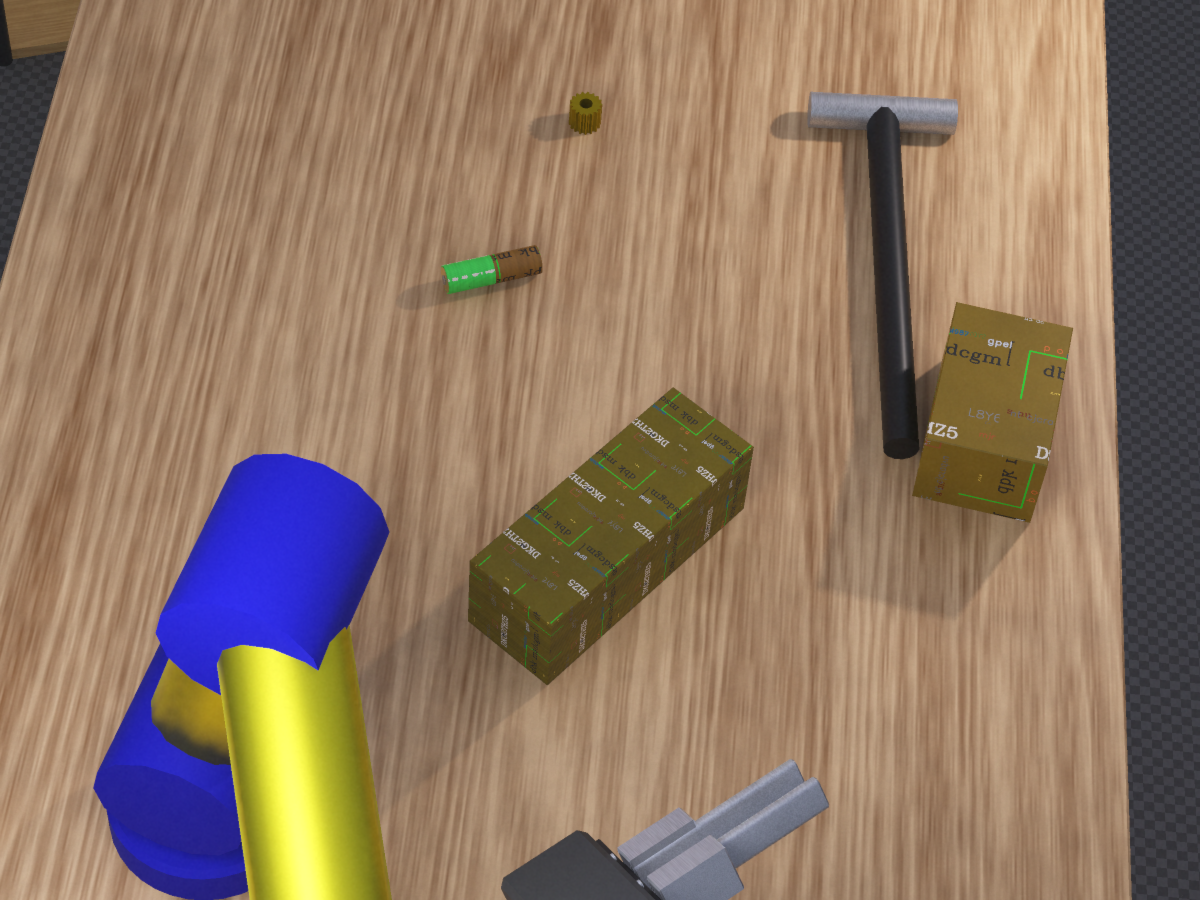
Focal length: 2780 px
In this image, the depth of the gear located at 585,113 is roughly 2.07 m.
A straight line from the box located at 993,412 to the battery located at 491,269 would be 0.37 m long.
From the look of it, the box located at 993,412 is 1.86 m from the camera.
From the viewpoint of this photo, the battery located at 491,269 is 1.97 m away.
Of the two, the spot at 372,705 and the spot at 326,715, the farther is the spot at 372,705.
